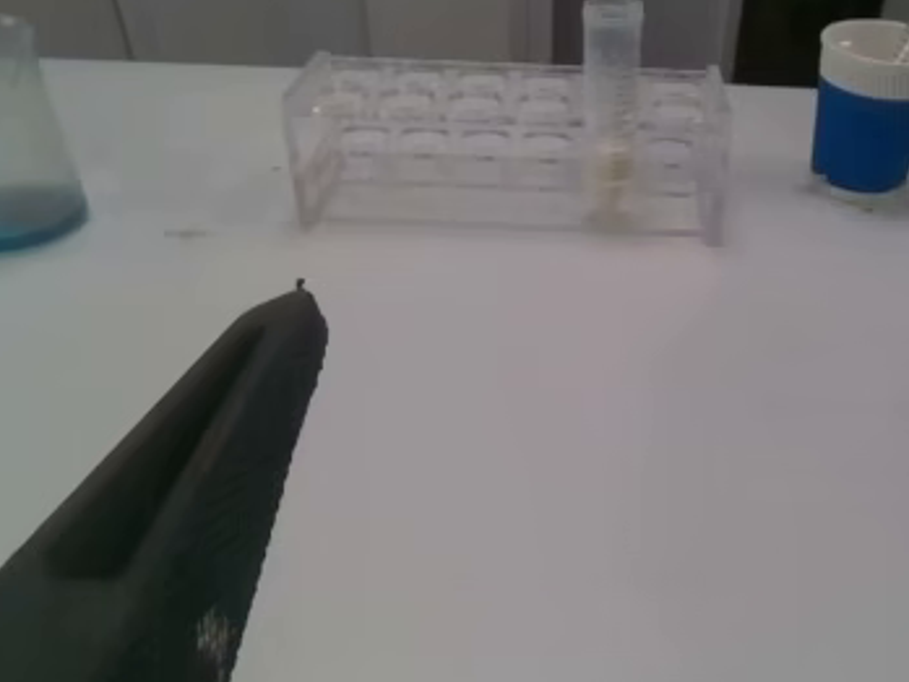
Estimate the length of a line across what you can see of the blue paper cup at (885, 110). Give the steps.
True size ~ 10.1 cm
Edge pixels: (879, 191), (892, 22)
Apparent size = sqrt((892 - 879)**2 + (191 - 22)**2) = 169 px
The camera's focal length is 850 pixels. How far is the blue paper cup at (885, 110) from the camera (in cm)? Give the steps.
Distance = focal length * true size / apparent size = 850 * 10.1 / 169 = 50.8 cm
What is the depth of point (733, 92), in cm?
65.5
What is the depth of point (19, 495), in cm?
32.3
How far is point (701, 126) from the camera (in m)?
0.477
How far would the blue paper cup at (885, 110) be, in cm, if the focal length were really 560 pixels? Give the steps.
Distance = focal length * true size / apparent size = 560 * 10.1 / 169 = 33.5 cm
